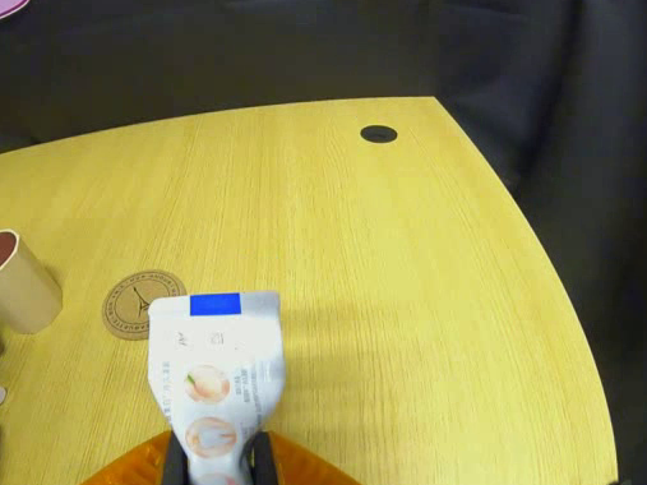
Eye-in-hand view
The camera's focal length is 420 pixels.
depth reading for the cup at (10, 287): 30.0 cm
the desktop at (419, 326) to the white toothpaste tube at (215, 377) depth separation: 23.1 cm
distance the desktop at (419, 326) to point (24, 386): 37.4 cm
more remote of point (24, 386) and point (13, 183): Point (13, 183)
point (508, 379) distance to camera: 30.3 cm
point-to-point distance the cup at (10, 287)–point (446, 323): 40.5 cm
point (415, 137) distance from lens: 59.6 cm
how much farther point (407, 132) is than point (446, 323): 25.9 cm
